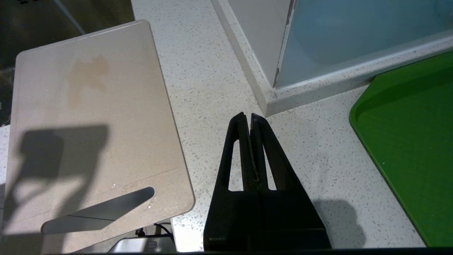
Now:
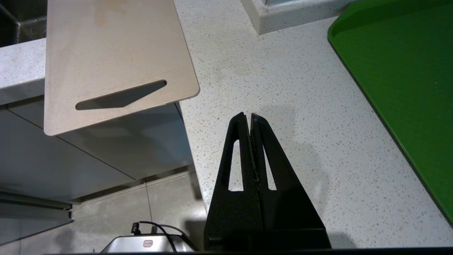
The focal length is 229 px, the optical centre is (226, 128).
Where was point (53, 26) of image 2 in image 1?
[20, 109]
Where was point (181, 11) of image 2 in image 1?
[171, 84]
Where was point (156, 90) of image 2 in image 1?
[141, 204]
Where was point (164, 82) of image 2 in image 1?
[151, 190]
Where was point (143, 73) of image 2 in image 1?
[125, 178]
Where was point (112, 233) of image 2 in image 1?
out of view
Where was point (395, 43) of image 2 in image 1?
[433, 127]
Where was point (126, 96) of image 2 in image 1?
[104, 212]
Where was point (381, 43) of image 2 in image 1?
[416, 127]
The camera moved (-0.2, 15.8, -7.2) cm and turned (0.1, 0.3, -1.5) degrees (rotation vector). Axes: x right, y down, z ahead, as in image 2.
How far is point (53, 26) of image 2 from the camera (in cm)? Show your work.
Match in image 1: (20, 109)
Lens distortion: small
Without the rotation = (20, 109) rotated by (-0.1, -0.3, 1.5) degrees = (18, 104)
Parallax in y = 104 - 26 = 78 px
Pixels from centre = 104 - 128 = -24 px
Depth = (focal length * move down - pixels from centre * move ahead) / parallax = (229 * 15.8 - (-24) * (-7.2)) / 78 = (3618.2 - 172.8) / 78 = 3445.4 / 78 = 44.2 cm
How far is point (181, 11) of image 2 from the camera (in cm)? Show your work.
Match in image 1: (171, 84)
Lens distortion: small
Without the rotation = (171, 84) rotated by (-0.1, -0.3, 1.5) degrees = (171, 83)
Parallax in y = 83 - 11 = 72 px
Pixels from centre = 83 - 128 = -45 px
Depth = (focal length * move down - pixels from centre * move ahead) / parallax = (229 * 15.8 - (-45) * (-7.2)) / 72 = (3618.2 - 324) / 72 = 3294.2 / 72 = 45.8 cm
